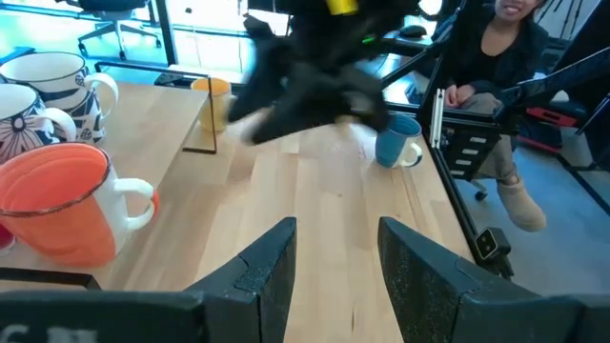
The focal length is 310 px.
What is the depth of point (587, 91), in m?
2.272
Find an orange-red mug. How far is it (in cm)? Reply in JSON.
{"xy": [64, 215], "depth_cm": 23.7}
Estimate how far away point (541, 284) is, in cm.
145.4
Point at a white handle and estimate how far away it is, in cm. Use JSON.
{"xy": [126, 185], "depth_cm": 28.2}
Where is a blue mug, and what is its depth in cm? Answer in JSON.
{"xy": [396, 148], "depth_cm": 65.2}
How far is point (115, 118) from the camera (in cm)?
48.6
